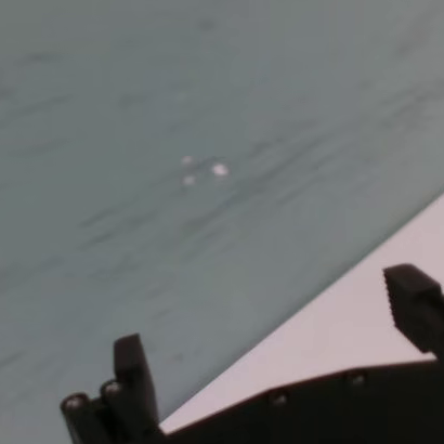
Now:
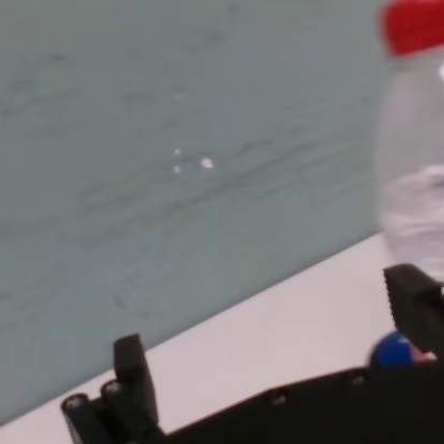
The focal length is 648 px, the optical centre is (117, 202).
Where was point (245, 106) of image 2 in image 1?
[252, 102]
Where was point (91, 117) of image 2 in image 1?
[91, 127]
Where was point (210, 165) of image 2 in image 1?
[223, 171]
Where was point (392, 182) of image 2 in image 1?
out of view
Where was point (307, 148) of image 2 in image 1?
[319, 143]
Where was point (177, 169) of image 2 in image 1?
[188, 181]
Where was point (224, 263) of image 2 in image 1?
[252, 283]
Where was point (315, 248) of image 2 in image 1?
[340, 253]
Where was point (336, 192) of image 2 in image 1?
[352, 188]
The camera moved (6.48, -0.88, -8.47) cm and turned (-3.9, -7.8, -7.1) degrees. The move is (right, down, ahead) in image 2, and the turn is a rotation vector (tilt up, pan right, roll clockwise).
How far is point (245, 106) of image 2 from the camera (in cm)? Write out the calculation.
In image 1: (252, 102)
Lens distortion: small
Without the rotation = (252, 102) rotated by (3.9, 7.8, 7.1) degrees = (364, 75)
Parallax in x = 364 - 245 = 119 px
Pixels from centre = 364 - 117 = 247 px
Depth = (focal length * move right - pixels from centre * move ahead) / parallax = (648 * 6.48 - 247 * (-8.47)) / 119 = (4199.04 - (-2092.09)) / 119 = 6291.13 / 119 = 52.9 cm
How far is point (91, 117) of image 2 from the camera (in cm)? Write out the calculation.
In image 1: (91, 127)
Lens distortion: small
Without the rotation = (91, 127) rotated by (3.9, 7.8, 7.1) degrees = (192, 84)
Parallax in x = 192 - 91 = 101 px
Pixels from centre = 192 - 117 = 75 px
Depth = (focal length * move right - pixels from centre * move ahead) / parallax = (648 * 6.48 - 75 * (-8.47)) / 101 = (4199.04 - (-635.25)) / 101 = 4834.29 / 101 = 47.9 cm
